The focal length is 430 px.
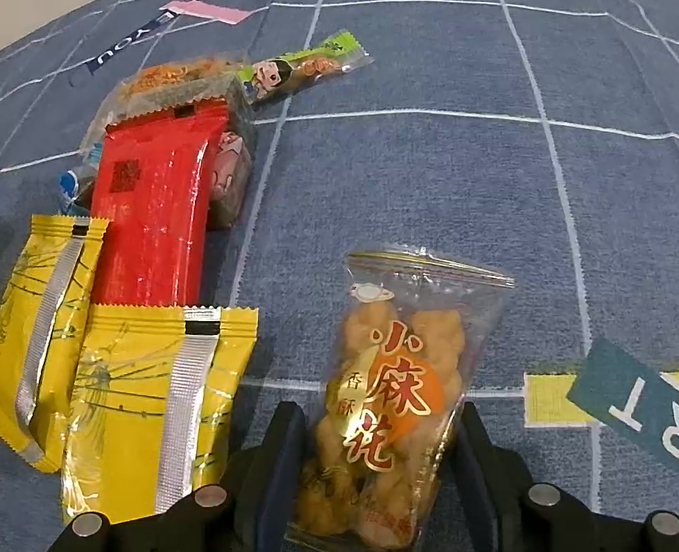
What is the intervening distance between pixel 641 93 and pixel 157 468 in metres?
0.283

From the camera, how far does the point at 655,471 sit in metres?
0.099

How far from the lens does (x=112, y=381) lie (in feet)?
0.407

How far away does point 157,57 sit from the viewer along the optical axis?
258 mm

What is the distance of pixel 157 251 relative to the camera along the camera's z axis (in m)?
0.140

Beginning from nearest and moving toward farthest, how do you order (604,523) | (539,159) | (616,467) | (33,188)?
1. (604,523)
2. (616,467)
3. (539,159)
4. (33,188)

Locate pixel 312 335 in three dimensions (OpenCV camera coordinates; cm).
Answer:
(-0.9, 2.0, 14.3)

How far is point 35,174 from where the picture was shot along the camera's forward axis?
22.5cm

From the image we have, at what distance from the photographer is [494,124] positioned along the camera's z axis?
0.178 m

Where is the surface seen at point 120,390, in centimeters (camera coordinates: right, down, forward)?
(-7.2, 3.6, 12.2)

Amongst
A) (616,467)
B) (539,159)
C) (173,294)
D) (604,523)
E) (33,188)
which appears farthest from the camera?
(33,188)

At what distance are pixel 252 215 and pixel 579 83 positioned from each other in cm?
18.1

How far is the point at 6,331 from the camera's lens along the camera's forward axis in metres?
0.140

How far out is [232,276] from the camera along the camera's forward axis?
159 millimetres

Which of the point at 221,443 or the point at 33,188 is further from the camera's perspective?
the point at 33,188

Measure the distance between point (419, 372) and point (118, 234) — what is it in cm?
11.7

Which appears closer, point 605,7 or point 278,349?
point 278,349

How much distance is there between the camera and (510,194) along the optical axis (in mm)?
158

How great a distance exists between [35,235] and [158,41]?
0.638 feet

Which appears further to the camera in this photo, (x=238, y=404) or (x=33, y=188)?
(x=33, y=188)

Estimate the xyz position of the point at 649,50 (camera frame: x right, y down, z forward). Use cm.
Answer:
(20.1, -15.7, 20.0)

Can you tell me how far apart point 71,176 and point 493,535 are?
21.0cm
